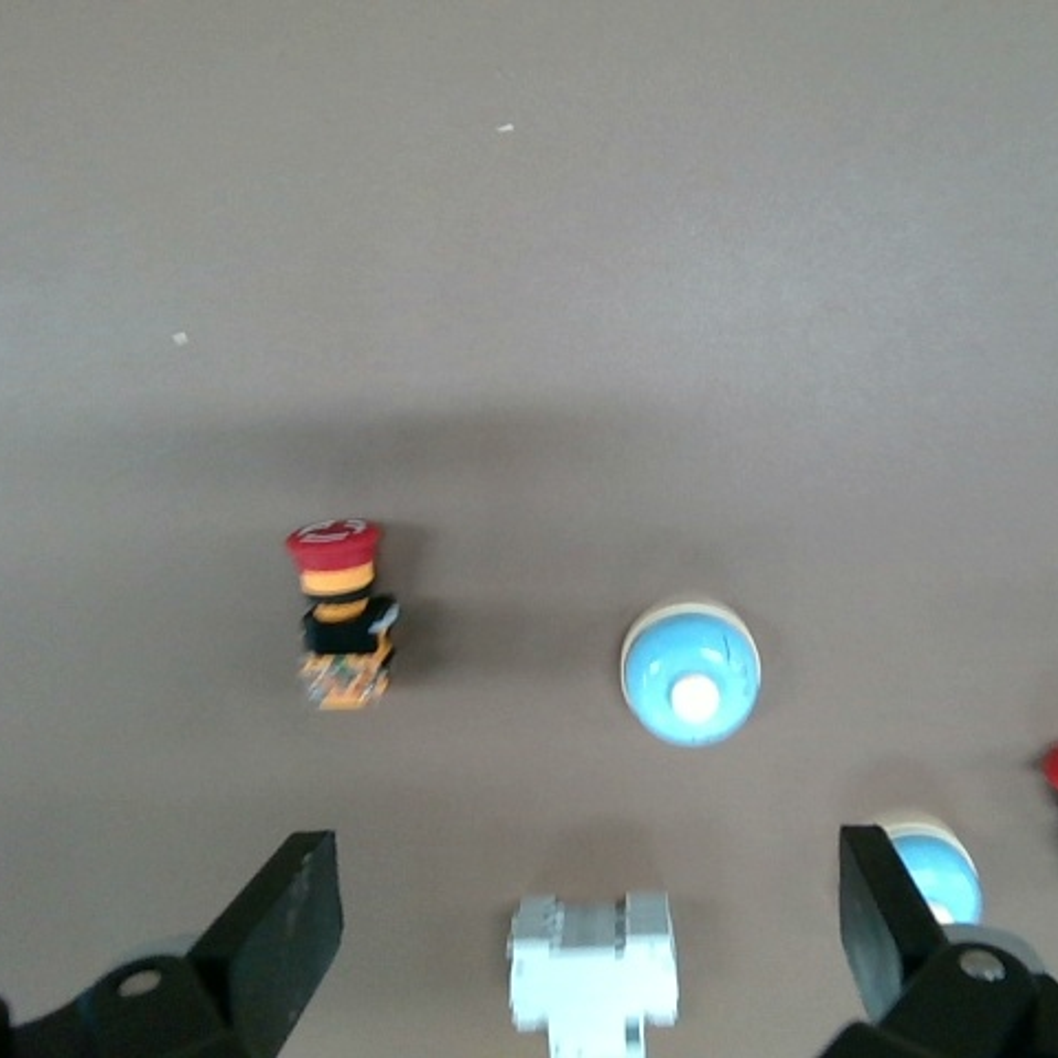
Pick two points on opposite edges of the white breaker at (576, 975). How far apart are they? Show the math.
Physical size ≈ 7.7 cm
Edges: (510, 975), (677, 975)
Size in the image = 677 - 510 = 167 px
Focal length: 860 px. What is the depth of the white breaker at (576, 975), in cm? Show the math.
Distance from the camera = focal length · physical size / size in the image = 860 · 7.7 / 167 = 39.7 cm
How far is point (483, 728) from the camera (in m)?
0.404
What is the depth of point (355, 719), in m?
0.402
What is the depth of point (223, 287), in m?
0.364
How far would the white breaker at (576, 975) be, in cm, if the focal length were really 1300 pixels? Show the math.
Distance from the camera = focal length · physical size / size in the image = 1300 · 7.7 / 167 = 59.9 cm
